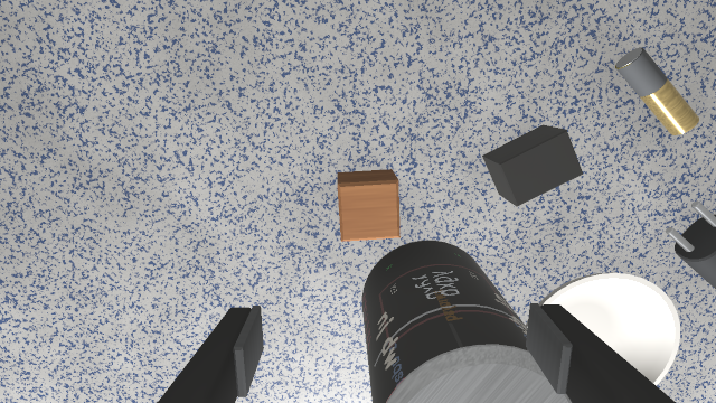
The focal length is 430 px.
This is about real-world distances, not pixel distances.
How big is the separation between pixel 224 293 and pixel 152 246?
1.88 inches

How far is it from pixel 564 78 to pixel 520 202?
0.07 metres

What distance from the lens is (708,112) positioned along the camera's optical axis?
0.769ft

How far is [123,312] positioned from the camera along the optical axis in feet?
0.82

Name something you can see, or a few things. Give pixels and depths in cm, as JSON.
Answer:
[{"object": "can", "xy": [445, 333], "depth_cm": 15.5}, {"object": "bowl", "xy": [625, 318], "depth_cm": 26.1}, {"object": "battery", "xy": [657, 92], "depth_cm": 21.7}, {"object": "block", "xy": [368, 205], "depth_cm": 20.9}]

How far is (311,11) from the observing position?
21.2 centimetres

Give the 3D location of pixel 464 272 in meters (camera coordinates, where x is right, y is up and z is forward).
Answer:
(0.051, -0.034, 0.203)

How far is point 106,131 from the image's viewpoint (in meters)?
0.22

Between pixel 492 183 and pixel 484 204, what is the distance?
13 mm

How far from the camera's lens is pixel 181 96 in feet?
0.72

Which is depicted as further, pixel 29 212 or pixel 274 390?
pixel 274 390

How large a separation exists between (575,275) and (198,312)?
226mm

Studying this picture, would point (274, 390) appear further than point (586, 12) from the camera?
Yes

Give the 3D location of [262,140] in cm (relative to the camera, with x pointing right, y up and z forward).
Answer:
(-5.1, 3.2, 22.8)

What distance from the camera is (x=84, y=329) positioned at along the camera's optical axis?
0.25 meters

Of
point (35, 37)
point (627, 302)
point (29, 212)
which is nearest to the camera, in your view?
point (35, 37)

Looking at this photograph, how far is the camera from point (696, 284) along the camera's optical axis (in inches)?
10.33

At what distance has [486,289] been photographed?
0.19 m
